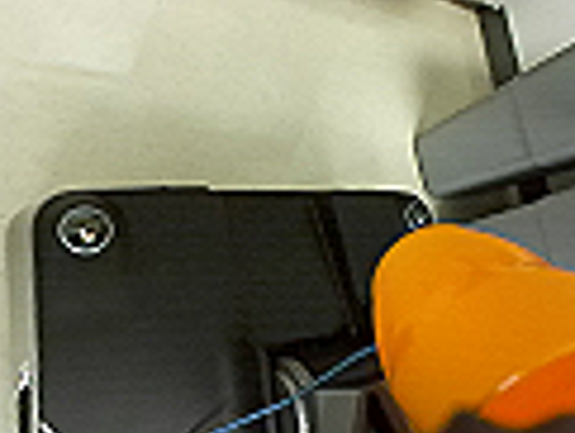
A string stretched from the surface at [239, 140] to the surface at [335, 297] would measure 466 mm.
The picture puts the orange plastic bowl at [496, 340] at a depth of 110 mm.
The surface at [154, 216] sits 551 mm from the camera.
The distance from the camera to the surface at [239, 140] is 976 mm.
